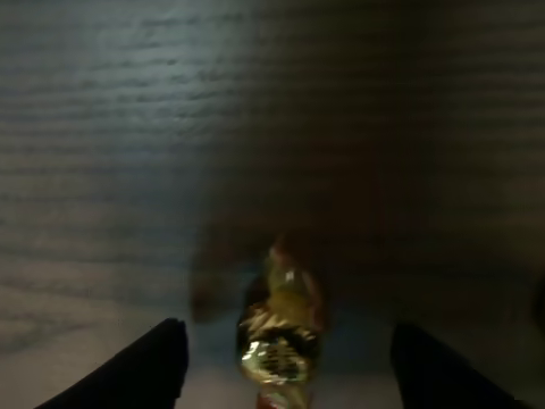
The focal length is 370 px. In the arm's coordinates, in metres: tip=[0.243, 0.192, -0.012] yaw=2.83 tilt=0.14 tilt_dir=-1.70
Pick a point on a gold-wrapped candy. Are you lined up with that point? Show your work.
Gold-wrapped candy: at (278, 330)
Where the gripper would land: (295, 322)
Offset right in the picture ≈ -0.004 m
Offset up in the picture ≈ 0.002 m
Picture right, in the arm's axes = (cos(yaw), sin(yaw)) = (cos(2.83), sin(2.83)) = (-0.952, 0.307)
Picture up, in the arm's axes = (-sin(yaw), cos(yaw)) = (-0.307, -0.952)
Move = offset right × picture right + offset up × picture up = -0.004 × (-0.952, 0.307) + 0.002 × (-0.307, -0.952) = (0.003, -0.003) m
New position = tip + move = (0.243, 0.192) + (0.003, -0.003) = (0.246, 0.189) m
Distance to move = √(0.003² + (-0.003)²) = 0.004 m
Lined up (within 0.02 m)? 0.004 < 0.02, so yes
